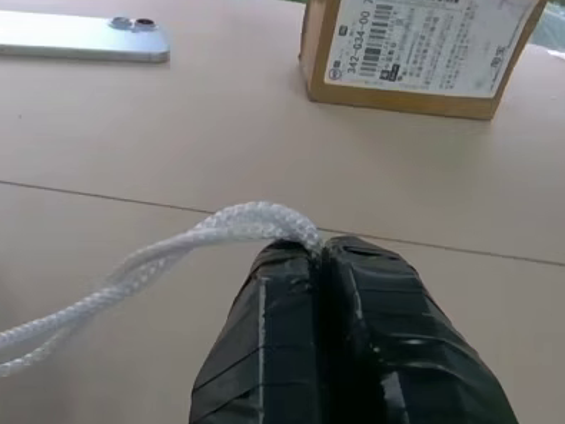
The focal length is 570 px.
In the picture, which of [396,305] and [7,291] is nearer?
[396,305]

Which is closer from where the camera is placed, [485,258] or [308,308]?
[308,308]

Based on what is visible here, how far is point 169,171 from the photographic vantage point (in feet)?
0.807

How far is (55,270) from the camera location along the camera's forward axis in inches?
7.21

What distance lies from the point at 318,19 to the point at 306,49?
0.029 m

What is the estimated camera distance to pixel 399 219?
9.87 inches

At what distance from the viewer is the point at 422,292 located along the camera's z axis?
74 mm

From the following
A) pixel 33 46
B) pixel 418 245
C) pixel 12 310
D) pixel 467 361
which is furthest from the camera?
pixel 33 46

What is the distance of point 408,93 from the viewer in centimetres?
34.5

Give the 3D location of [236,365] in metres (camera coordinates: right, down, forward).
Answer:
(-0.005, 0.018, 0.064)

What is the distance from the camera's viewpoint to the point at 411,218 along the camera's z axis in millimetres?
253

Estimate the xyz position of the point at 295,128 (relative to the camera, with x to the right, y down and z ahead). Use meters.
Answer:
(0.007, -0.046, 0.309)

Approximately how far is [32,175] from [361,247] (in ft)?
0.601

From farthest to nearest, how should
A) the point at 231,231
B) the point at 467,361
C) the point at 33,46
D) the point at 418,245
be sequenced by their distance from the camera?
the point at 33,46 > the point at 418,245 > the point at 231,231 > the point at 467,361

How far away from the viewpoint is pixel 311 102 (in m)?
0.340

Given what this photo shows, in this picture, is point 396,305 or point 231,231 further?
point 231,231

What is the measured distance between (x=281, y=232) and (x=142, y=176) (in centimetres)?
15.8

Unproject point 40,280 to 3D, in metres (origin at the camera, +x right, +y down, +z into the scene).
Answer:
(-0.079, 0.022, 0.178)

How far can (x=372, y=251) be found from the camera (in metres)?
0.083

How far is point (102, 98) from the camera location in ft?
0.966

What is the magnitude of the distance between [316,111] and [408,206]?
9.8 centimetres

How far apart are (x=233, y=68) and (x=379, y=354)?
0.321 meters

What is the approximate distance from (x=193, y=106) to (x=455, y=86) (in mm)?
162
